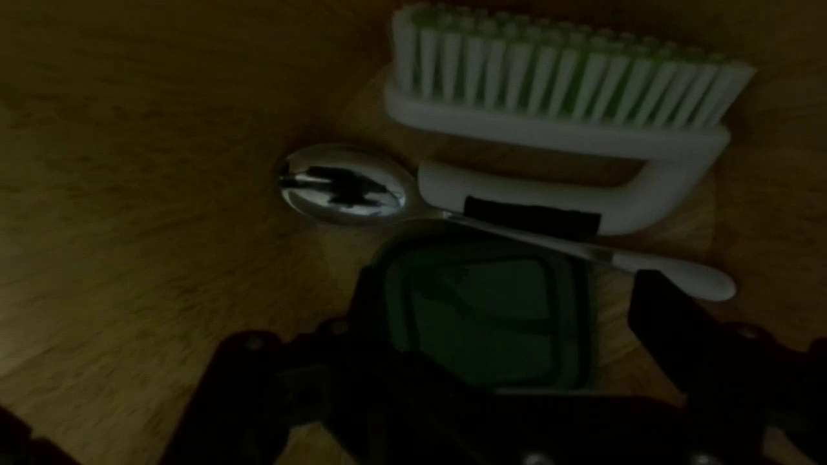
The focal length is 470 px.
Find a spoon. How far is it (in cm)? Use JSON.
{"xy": [345, 186], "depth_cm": 18.0}
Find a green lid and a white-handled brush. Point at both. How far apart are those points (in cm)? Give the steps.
Green lid: at (486, 305), depth ≈ 19.4 cm
White-handled brush: at (506, 78), depth ≈ 14.1 cm
Difference across the image ≈ 7.6 cm
Depth difference = 19.4 − 14.1 = 5.3 cm
Total distance = √(difference across the image² + depth difference²) = √(7.6² + 5.3²) = 9.3 cm
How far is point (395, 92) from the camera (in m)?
0.15
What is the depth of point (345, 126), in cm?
18.8
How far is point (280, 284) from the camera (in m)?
0.20
